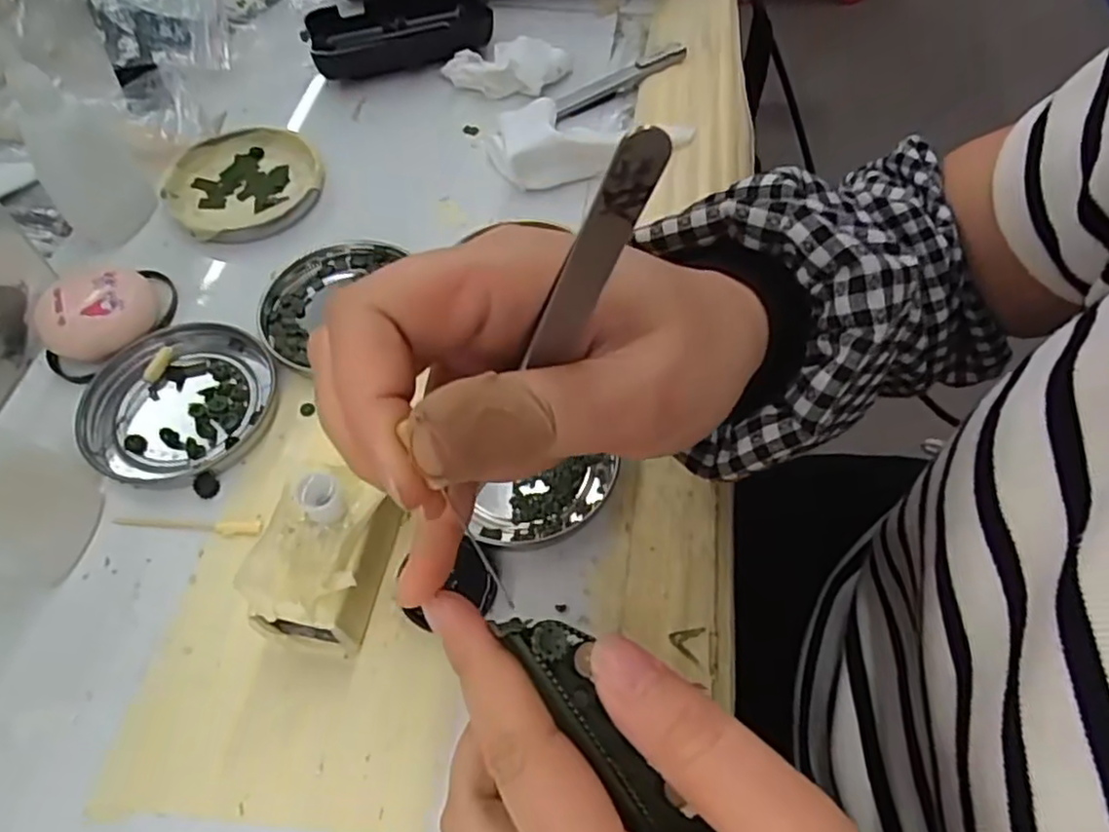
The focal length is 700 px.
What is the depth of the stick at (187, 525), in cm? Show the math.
Edge pixels: (117, 524), (263, 526)
Physical size ≈ 5.7 cm
Apparent size = sqrt((263 - 117)^2 + (526 - 524)^2) = 146 px
Distance from the camera = focal length * physical size / apparent size = 700 * 5.7 / 146 = 27.3 cm
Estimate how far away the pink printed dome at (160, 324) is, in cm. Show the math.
Edge pixels: (60, 377), (170, 279)
Physical size ≈ 6.7 cm
Apparent size = sqrt((170 - 60)^2 + (377 - 279)^2) = 147 px
Distance from the camera = focal length * physical size / apparent size = 700 * 6.7 / 147 = 31.9 cm
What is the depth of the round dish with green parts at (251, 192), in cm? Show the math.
Edge pixels: (161, 186), (323, 186)
Physical size ≈ 8.7 cm
Apparent size = 323 - 161 = 162 px
Distance from the camera = focal length * physical size / apparent size = 700 * 8.7 / 162 = 37.6 cm
